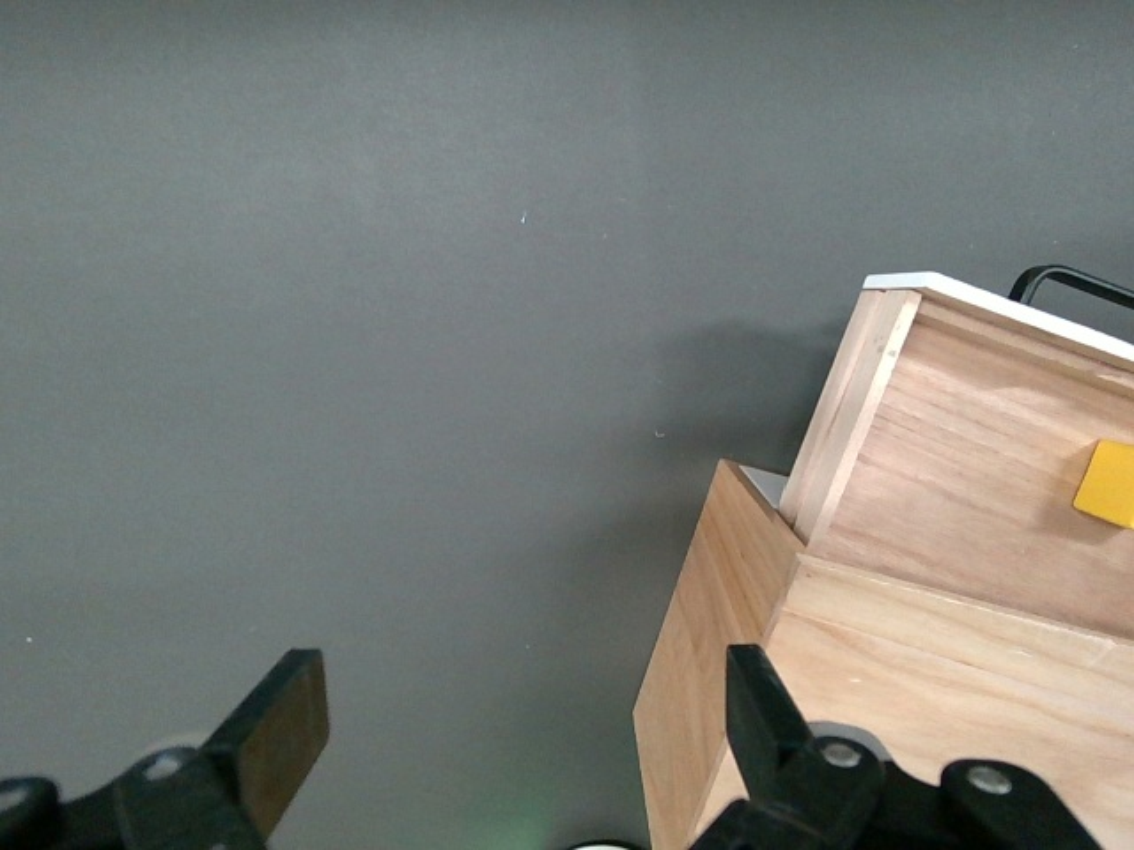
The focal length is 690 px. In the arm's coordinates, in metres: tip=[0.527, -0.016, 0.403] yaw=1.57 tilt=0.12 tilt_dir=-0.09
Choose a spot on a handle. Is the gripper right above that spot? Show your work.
Handle: at (1065, 275)
Going straight down, the gripper lands at: (565, 402)
Error right in the picture ≈ 0.299 m
Error up in the picture ≈ 0.094 m
Picture right, in the arm's axes = (cos(yaw), sin(yaw)) = (cos(1.57), sin(1.57)) = (0.001, 1.000)
Picture up, in the arm's axes = (-sin(yaw), cos(yaw)) = (-1.000, 0.001)
Move = error right × picture right + error up × picture up = 0.299 × (0.001, 1.000) + 0.094 × (-1.000, 0.001) = (-0.094, 0.299) m
Goal = tip + move = (0.527, -0.016) + (-0.094, 0.299) = (0.433, 0.283) m
Distance to move = √((-0.094)² + 0.299²) = 0.313 m
Lined up (within 0.02 m)? 0.313 ≥ 0.02, so no
